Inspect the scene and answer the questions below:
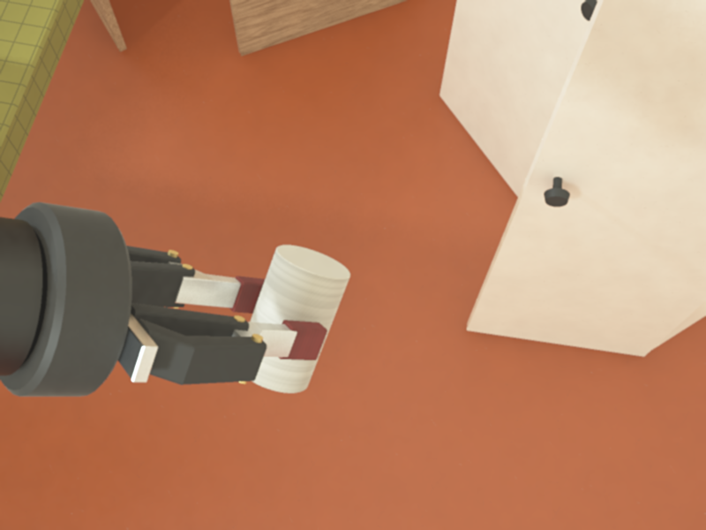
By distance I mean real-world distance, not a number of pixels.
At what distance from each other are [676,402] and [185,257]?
32.82 inches

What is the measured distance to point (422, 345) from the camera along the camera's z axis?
1.368 metres

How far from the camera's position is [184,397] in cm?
132.9

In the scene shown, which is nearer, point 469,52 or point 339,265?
point 339,265

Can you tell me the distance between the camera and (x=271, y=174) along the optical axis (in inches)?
58.71

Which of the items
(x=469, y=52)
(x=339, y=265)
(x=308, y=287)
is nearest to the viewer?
(x=308, y=287)

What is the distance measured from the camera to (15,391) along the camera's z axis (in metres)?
0.300

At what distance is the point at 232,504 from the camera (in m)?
1.265

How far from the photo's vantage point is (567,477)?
4.221ft

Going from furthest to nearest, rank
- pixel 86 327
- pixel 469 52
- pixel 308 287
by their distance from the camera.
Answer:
pixel 469 52 > pixel 308 287 > pixel 86 327

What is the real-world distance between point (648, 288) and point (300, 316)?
86.5cm

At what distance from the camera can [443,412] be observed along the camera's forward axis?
52.14 inches

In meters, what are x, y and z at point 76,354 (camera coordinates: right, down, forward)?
(-0.094, 0.031, 0.287)

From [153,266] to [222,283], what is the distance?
0.115ft

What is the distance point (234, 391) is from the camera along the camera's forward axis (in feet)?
4.376

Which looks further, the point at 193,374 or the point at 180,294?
the point at 180,294

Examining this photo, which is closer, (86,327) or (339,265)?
(86,327)

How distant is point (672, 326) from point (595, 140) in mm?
506

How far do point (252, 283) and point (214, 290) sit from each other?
0.061 ft

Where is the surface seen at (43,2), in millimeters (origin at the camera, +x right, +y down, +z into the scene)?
(-219, -186, 597)

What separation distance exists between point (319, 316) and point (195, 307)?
1.050 m

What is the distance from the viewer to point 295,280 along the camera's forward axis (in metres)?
0.363

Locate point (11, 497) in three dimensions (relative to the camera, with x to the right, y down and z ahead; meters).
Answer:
(-0.512, 0.349, 1.265)
